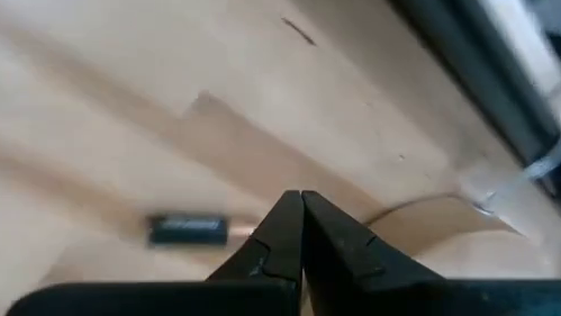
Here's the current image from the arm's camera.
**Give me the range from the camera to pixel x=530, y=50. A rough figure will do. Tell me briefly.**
About 7 inches.

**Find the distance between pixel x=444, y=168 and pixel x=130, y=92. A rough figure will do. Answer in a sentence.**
My estimate is 7 inches.

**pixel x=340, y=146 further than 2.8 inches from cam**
Yep.

